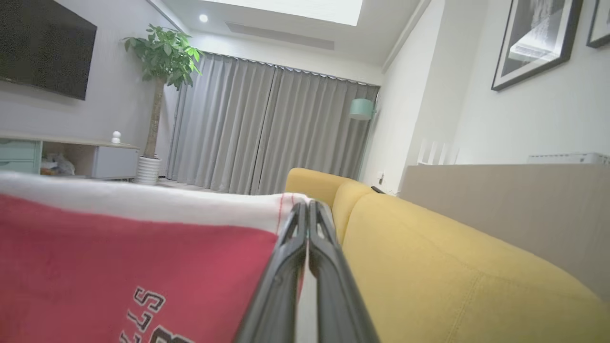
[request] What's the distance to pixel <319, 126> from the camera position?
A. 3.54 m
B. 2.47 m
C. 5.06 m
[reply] A.
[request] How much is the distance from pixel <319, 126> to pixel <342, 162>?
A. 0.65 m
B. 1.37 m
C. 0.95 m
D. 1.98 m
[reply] A.
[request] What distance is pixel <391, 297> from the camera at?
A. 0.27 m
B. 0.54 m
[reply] B.
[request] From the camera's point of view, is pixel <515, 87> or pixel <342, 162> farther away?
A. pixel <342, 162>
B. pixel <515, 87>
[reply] A.
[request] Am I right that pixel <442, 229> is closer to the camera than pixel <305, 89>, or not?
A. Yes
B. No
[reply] A.
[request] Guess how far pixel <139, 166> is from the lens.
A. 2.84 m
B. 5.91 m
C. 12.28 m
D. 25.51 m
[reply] A.
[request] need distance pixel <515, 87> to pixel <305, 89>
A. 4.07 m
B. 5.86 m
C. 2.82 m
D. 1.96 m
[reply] C.
